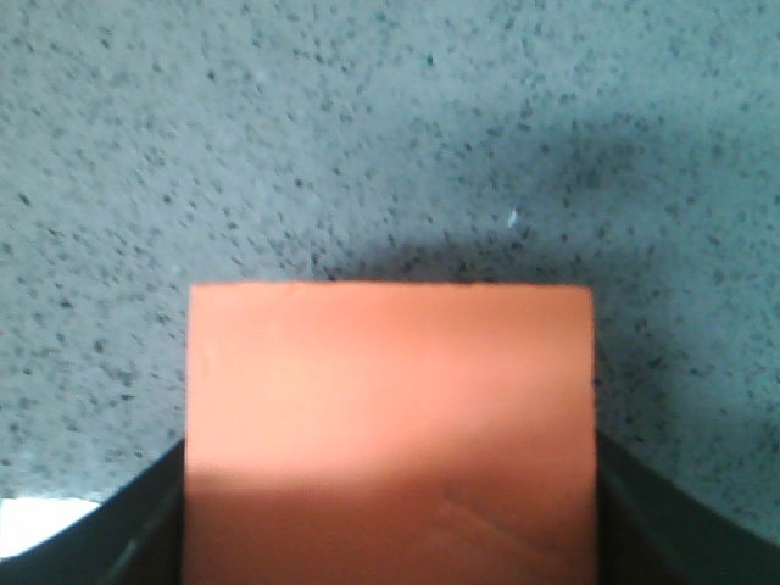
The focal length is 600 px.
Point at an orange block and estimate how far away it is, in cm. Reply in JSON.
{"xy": [388, 433], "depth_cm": 8.2}
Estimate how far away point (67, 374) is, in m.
0.156
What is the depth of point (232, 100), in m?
0.166
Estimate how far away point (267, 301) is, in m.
0.086
